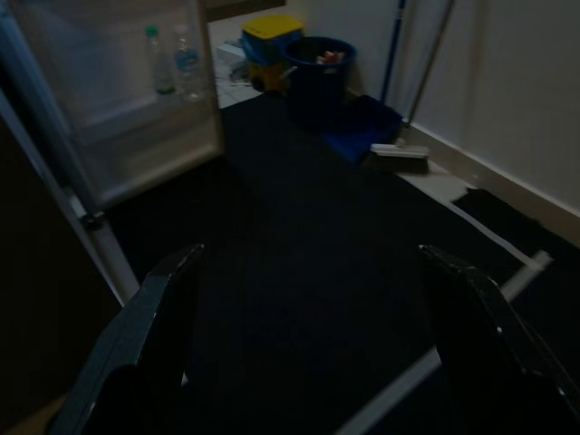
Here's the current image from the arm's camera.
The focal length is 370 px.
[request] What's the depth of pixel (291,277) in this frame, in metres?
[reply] 0.952 meters
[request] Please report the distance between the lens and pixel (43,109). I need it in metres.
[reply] 0.804 meters
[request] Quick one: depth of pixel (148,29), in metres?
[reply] 0.831 meters
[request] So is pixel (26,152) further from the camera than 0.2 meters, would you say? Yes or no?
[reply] yes
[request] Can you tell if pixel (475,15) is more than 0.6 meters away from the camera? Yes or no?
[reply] yes
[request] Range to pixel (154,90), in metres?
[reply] 0.924 meters
